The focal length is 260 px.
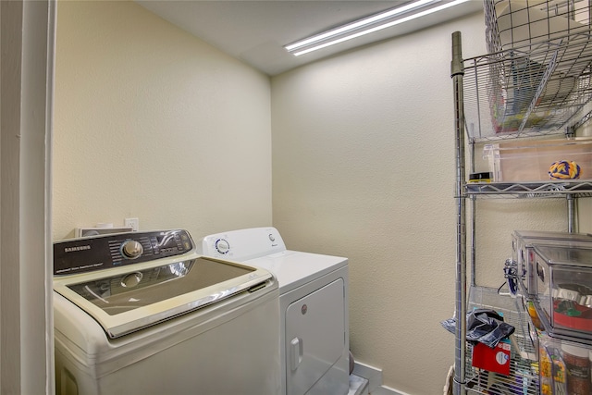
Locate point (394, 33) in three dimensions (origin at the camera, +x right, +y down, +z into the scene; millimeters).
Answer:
(680, -1130, 1794)

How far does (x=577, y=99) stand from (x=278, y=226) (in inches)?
77.4

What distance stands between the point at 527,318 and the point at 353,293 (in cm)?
109

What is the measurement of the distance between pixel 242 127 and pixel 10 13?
5.99 feet

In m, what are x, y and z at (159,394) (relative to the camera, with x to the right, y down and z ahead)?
(-0.34, 0.49, 0.65)

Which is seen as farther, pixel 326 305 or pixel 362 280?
pixel 362 280

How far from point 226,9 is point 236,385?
188cm

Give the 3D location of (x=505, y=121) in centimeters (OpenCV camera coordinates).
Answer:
(100, -36, 124)

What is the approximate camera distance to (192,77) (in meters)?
1.80

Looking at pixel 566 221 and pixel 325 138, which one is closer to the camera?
pixel 566 221

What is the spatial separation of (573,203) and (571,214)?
60mm

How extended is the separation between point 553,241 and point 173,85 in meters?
2.12

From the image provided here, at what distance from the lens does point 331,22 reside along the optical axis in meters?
1.67

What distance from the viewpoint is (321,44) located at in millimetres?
1925

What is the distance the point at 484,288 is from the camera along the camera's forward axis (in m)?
1.53

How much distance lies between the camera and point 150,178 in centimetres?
157

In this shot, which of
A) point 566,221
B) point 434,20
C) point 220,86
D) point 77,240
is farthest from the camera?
point 220,86

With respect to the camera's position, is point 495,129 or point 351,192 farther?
point 351,192

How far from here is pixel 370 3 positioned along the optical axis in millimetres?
1507

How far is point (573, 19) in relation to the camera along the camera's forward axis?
83 centimetres

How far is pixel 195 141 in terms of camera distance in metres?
1.81

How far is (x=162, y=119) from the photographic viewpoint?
1.63m

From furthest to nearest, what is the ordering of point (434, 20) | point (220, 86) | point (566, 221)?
point (220, 86)
point (434, 20)
point (566, 221)
